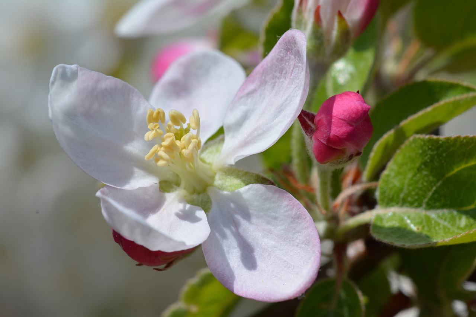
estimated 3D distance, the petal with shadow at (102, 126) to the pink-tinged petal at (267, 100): 2.2 centimeters.
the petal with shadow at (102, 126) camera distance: 10.1 centimeters.
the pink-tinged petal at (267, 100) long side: 2.0 centimeters.
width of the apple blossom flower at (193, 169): 4.2 centimeters.
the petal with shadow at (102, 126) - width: 1.2 centimeters.
